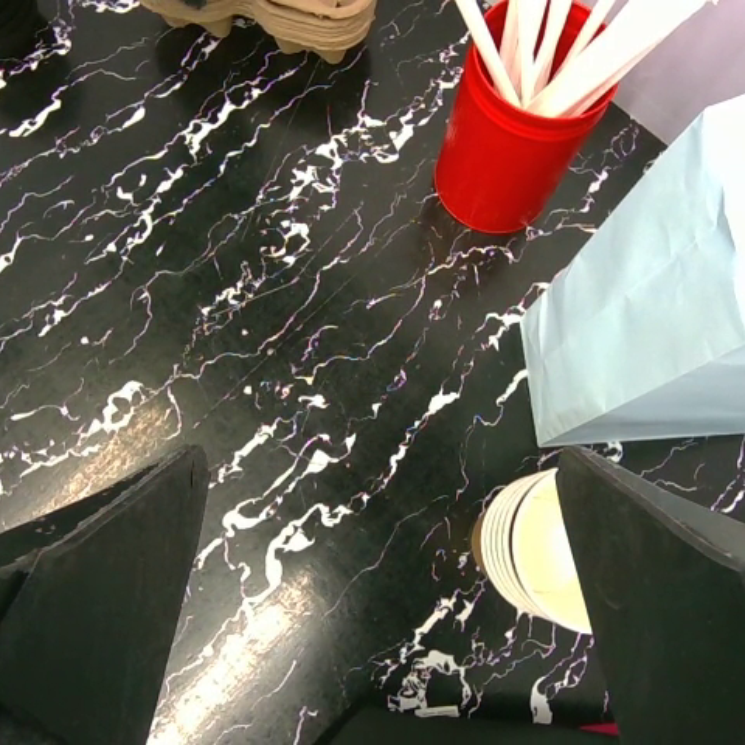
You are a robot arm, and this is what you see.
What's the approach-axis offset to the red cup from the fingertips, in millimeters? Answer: 327 millimeters.
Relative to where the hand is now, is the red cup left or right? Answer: Right.
